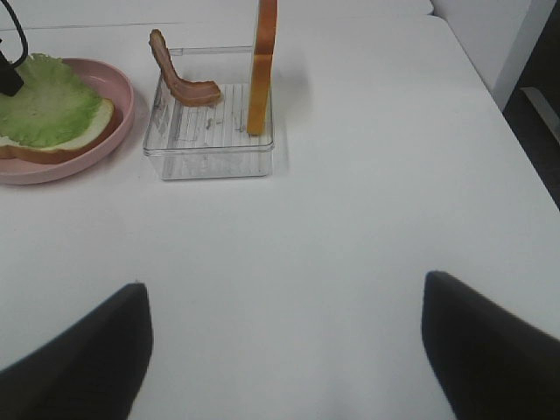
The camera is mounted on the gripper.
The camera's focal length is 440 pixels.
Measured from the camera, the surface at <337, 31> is 664 mm away.
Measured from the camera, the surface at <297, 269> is 400 mm away.
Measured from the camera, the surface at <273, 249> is 413 mm away.
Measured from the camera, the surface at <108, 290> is 389 mm away.
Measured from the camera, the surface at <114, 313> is 97 mm away.
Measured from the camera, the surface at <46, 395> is 69 mm away.
